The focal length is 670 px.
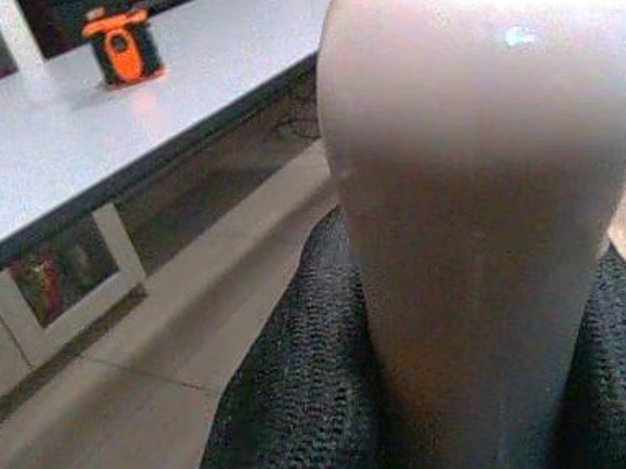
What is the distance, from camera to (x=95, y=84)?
0.939 metres

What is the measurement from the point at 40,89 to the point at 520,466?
3.497 feet

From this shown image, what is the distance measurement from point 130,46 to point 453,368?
886 mm

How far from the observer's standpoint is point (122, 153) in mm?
644

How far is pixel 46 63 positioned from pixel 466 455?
1.263 metres

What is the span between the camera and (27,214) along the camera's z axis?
57.6 centimetres

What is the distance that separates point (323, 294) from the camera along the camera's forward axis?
6.9 cm

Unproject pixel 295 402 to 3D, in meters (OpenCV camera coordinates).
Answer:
(-0.001, 0.015, 0.062)

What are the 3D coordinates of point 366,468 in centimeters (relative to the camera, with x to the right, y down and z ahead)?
(0.5, 2.1, 6.1)

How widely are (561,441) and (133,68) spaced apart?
2.883 ft

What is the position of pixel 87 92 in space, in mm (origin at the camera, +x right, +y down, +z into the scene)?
(-296, -189, 910)

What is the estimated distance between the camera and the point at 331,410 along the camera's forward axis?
0.202 feet

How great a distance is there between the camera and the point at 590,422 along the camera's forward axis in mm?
65

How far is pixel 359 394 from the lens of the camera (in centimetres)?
6.4

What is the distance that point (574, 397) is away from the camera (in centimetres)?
6.8

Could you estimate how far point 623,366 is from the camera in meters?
0.064
